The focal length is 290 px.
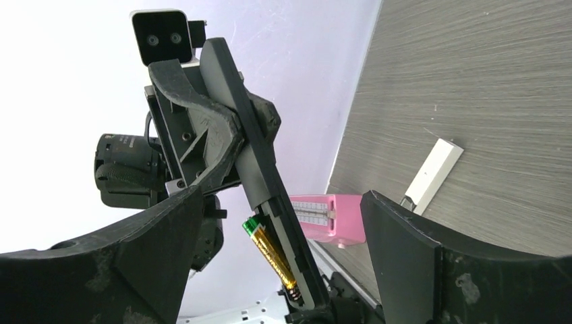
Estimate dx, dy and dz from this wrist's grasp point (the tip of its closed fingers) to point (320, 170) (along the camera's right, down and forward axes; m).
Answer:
(0.091, 0.003, 0.629)

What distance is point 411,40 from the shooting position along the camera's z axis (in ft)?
1.79

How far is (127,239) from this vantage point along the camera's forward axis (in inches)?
3.22

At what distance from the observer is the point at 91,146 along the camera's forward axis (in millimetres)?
588

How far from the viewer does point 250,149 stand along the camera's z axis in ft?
0.48

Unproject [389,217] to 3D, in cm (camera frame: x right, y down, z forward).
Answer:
(3.9, 2.1, 11.1)

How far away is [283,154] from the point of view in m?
0.73

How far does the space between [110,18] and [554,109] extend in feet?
2.33

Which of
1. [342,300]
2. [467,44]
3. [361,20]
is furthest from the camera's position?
[361,20]

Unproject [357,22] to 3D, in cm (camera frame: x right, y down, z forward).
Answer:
(17.6, -35.1, 72.6)

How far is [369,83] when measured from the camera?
646mm

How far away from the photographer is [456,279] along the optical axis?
0.222 ft

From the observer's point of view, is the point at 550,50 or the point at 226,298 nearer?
the point at 550,50

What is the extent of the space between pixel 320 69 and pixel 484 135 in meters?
0.43

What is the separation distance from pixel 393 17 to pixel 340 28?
5.54 inches

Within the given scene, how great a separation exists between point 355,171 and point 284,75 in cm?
28.1

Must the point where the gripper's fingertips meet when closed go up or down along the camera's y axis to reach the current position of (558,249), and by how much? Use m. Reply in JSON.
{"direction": "down", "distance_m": 0.070}

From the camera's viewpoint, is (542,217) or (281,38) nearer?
(542,217)

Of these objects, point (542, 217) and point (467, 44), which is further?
point (467, 44)

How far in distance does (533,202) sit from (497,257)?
1.116 feet

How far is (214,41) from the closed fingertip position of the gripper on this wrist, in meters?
0.09

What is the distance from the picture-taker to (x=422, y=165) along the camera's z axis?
46.6 cm

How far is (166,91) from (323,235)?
43.1cm

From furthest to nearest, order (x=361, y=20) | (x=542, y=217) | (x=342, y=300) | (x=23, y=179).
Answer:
(x=361, y=20) → (x=23, y=179) → (x=342, y=300) → (x=542, y=217)

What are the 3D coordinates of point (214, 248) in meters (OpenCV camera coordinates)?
(-0.080, 0.093, 0.318)

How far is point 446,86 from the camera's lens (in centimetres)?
45.4

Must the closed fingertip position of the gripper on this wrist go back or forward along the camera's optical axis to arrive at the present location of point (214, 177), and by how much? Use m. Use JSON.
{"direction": "forward", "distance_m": 0.033}
